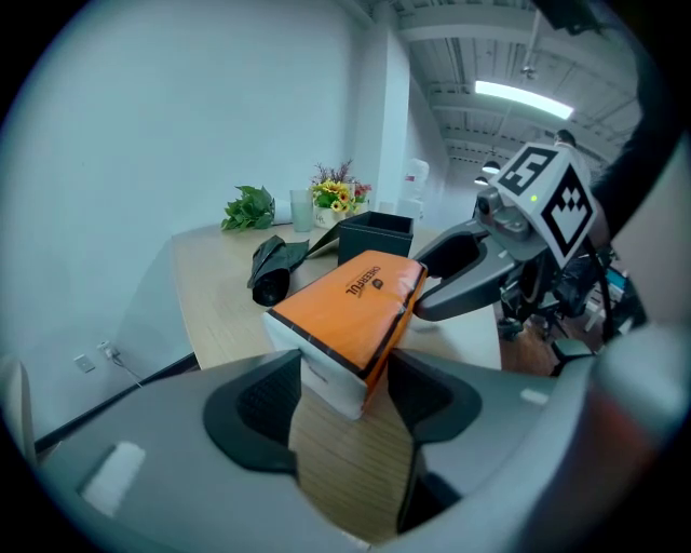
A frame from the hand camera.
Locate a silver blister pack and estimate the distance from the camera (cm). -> I don't see the silver blister pack anywhere in the frame.
